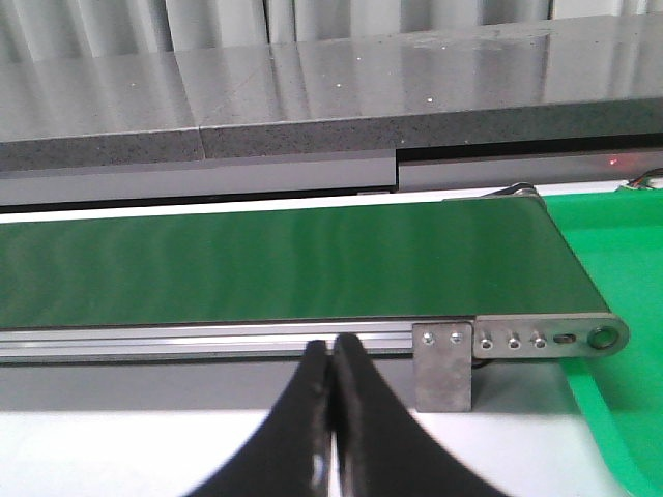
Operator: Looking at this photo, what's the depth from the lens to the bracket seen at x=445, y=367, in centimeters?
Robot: 29.5 centimeters.
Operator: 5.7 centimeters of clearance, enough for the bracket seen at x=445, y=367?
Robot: Yes.
